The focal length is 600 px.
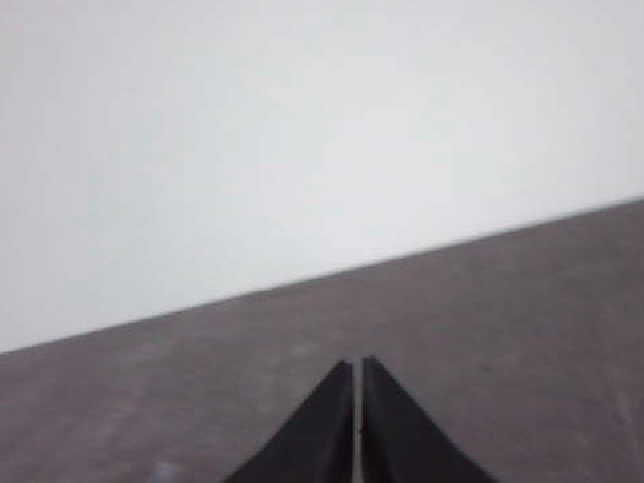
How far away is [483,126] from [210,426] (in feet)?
1.447

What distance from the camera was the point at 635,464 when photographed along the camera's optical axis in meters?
0.334

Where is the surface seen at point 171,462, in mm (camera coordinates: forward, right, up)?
(478, -116, -171)

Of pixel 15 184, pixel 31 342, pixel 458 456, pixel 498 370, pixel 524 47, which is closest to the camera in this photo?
pixel 458 456

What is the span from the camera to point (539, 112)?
0.681 m

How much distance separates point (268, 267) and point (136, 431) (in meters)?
0.292

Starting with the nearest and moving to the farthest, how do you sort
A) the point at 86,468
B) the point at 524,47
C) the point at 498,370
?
the point at 498,370 → the point at 86,468 → the point at 524,47

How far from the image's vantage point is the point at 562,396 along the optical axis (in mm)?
407

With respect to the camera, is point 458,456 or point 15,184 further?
point 15,184

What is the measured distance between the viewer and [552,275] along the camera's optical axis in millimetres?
582

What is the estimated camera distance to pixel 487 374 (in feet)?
1.508

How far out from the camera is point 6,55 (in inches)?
27.85

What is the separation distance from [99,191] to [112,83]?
0.438 feet

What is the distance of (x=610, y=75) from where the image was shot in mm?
659

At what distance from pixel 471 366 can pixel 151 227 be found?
459 mm

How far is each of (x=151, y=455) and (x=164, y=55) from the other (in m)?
0.431

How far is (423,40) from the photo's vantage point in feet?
2.178

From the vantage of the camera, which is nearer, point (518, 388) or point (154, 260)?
point (518, 388)

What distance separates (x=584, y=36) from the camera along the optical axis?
64.7 cm

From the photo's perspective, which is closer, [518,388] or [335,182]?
[518,388]

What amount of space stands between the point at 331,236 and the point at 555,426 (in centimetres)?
41.8

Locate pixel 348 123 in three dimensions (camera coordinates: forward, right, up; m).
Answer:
(0.703, 0.031, 0.138)

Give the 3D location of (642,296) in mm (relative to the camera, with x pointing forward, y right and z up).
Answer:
(496, 269, -47)
